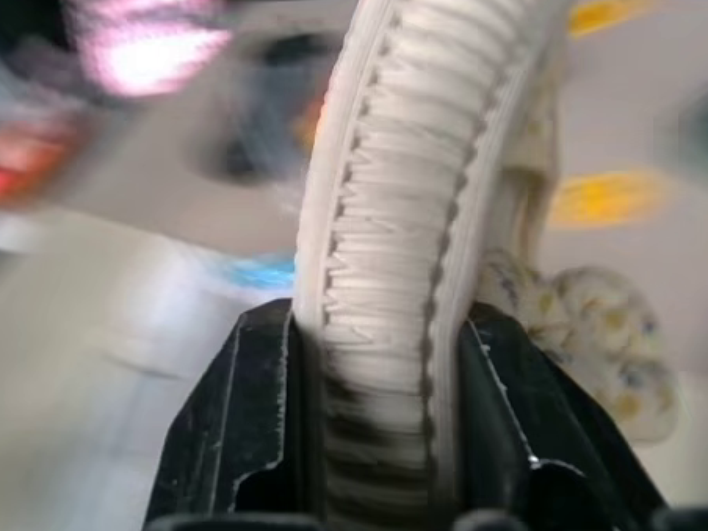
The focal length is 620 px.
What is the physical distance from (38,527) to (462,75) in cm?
36.5

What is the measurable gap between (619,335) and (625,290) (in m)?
0.013

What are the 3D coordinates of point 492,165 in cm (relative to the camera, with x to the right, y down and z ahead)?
(1.8, -1.3, 8.2)

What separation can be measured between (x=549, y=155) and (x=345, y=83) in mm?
36

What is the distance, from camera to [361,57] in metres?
0.080

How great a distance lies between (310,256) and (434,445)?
0.096 feet

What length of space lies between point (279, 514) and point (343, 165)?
42 mm

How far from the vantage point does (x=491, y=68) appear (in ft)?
0.270

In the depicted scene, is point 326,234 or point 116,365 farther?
point 116,365

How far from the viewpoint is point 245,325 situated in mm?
80

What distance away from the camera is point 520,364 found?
7.3cm

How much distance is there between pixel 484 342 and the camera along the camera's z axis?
0.254 feet

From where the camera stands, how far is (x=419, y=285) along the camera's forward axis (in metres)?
0.080

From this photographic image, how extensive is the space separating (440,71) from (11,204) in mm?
631

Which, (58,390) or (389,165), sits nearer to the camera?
(389,165)

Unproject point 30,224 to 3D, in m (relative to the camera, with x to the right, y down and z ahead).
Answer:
(-0.305, -0.039, 0.568)

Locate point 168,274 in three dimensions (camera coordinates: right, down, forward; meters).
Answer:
(-0.138, 0.007, 0.454)

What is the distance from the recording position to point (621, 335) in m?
0.130

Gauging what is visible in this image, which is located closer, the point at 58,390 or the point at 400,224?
the point at 400,224

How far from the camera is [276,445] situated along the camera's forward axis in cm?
6.2

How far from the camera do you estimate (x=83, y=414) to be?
1.251 feet
